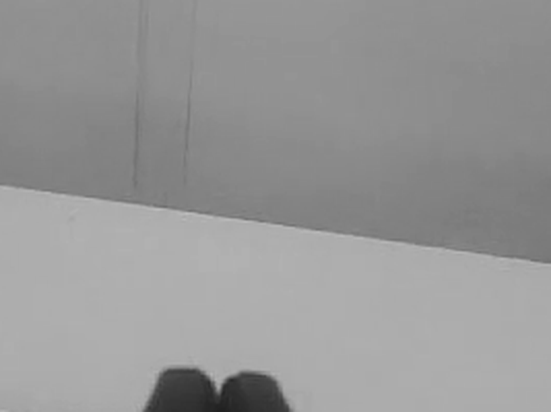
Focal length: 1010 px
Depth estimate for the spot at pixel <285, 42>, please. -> 44.6 inches
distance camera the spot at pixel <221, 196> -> 48.6 inches
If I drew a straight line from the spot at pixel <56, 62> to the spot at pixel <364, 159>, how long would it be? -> 14.8 inches
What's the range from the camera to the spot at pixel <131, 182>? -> 48.6 inches
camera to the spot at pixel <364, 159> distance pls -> 47.1 inches
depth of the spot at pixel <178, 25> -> 44.6 inches
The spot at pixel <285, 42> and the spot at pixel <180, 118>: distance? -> 6.2 inches
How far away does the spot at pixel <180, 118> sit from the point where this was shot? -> 46.7 inches
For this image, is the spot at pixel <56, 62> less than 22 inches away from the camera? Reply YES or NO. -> NO
